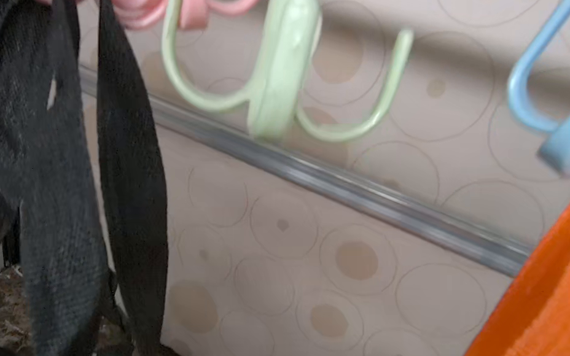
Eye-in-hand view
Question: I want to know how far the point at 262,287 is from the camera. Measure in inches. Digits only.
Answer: 26

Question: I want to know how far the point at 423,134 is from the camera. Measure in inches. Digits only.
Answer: 20

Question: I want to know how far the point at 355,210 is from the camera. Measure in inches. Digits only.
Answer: 22

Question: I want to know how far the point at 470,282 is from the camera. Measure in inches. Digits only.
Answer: 21

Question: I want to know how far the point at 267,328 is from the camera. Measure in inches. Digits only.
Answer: 26

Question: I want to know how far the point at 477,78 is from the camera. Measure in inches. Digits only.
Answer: 19

